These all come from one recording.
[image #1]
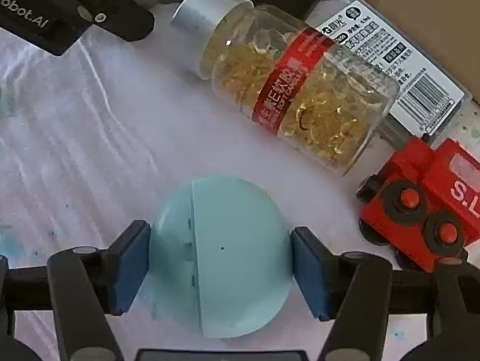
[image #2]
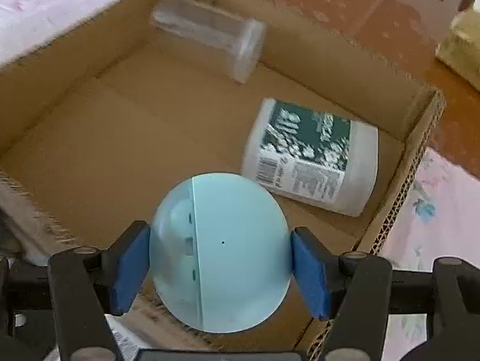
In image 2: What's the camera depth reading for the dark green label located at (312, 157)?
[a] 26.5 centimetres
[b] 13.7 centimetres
a
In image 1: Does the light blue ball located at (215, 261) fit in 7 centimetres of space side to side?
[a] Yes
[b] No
a
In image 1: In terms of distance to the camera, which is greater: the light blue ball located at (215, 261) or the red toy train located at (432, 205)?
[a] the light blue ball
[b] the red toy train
b
